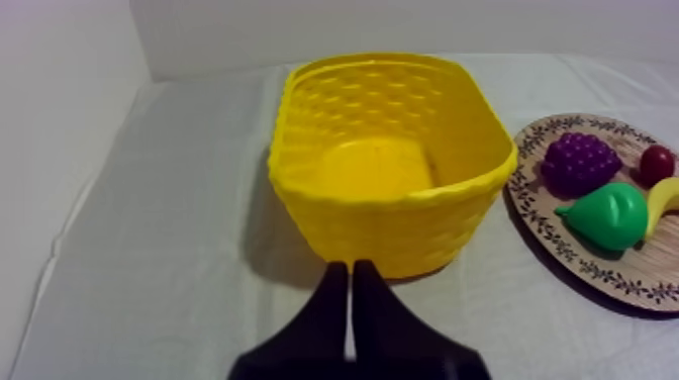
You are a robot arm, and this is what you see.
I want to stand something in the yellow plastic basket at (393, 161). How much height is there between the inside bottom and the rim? roughly 11.1 centimeters
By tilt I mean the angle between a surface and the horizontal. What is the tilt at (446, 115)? roughly 75 degrees
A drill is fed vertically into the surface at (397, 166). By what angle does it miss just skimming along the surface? roughly 89 degrees
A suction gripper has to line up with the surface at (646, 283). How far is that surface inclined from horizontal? roughly 9 degrees
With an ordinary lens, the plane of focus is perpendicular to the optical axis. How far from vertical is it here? roughly 43 degrees
